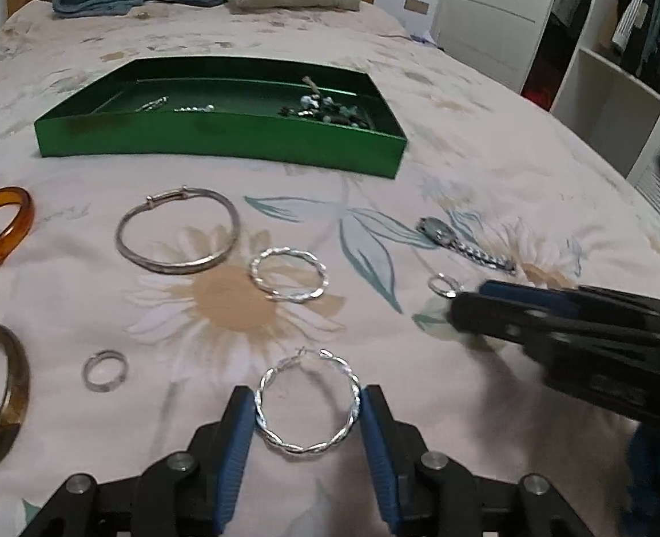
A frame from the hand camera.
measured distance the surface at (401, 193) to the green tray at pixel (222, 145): 13.3 centimeters
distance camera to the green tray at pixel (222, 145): 23.4 centimeters
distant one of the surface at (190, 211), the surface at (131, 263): The surface at (190, 211)
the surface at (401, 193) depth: 24.9 centimeters
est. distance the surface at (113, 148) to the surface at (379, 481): 27.3 centimeters
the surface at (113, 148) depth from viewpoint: 22.2 centimeters
